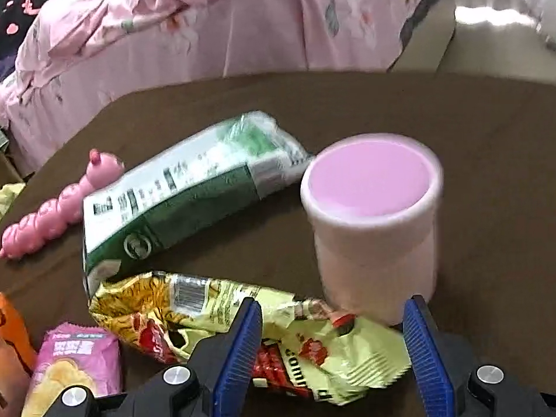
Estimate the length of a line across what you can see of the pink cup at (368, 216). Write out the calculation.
Physical span: about 7.2 cm
Edge pixels: (363, 314), (374, 134)
Apparent span = sqrt((374 - 363)^2 + (314 - 134)^2) = 180 px
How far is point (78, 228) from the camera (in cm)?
23.3
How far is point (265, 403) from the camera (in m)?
0.134
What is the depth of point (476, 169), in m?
0.215
